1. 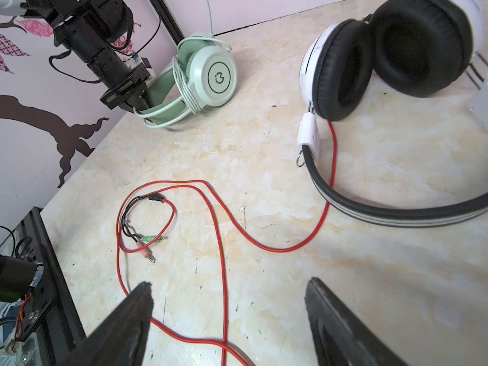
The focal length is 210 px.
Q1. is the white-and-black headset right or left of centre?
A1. Right.

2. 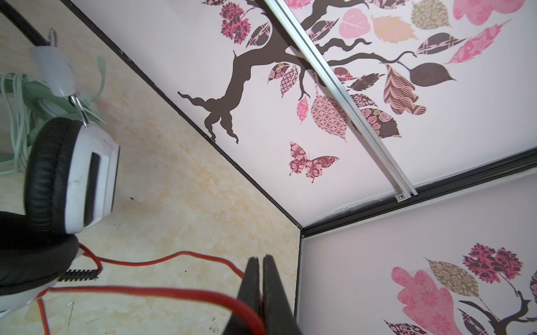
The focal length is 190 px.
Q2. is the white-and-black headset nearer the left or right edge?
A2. Left.

